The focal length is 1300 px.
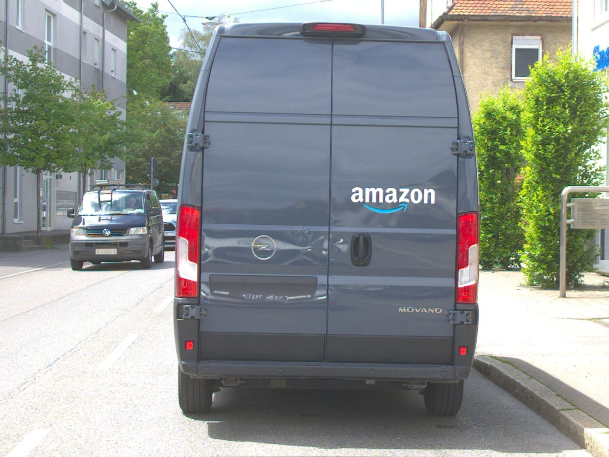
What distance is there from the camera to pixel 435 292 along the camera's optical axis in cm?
828

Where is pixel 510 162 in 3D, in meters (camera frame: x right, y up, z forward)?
(4.28, 1.36, 27.01)

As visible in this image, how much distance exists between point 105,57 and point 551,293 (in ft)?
136

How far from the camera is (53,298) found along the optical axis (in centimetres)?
2100

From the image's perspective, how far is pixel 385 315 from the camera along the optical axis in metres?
8.26

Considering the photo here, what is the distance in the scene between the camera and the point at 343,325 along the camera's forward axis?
8.24 meters

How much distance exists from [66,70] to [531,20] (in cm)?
1612

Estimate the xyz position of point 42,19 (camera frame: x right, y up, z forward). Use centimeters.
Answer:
(-987, 780, 4911)

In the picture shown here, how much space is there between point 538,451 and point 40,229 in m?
42.6

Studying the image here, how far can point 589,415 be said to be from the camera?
29.5 feet

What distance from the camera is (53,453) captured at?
26.2ft

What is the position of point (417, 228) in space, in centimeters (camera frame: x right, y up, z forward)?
(71, 0, 826)

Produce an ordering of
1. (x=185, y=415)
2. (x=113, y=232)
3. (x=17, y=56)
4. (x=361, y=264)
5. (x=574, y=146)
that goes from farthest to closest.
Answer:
(x=17, y=56), (x=113, y=232), (x=574, y=146), (x=185, y=415), (x=361, y=264)

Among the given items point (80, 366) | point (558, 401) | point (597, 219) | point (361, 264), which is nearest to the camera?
point (361, 264)

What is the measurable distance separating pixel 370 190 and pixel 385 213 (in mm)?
166

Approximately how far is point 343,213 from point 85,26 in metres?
49.1

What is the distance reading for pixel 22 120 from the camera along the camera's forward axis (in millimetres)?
42632

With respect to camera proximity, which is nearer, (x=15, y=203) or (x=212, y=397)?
(x=212, y=397)

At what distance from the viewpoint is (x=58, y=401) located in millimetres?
9970

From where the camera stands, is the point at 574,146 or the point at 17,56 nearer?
the point at 574,146

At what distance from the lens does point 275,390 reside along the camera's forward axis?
358 inches

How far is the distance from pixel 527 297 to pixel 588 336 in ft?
16.5

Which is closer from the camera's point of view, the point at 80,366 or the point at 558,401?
the point at 558,401
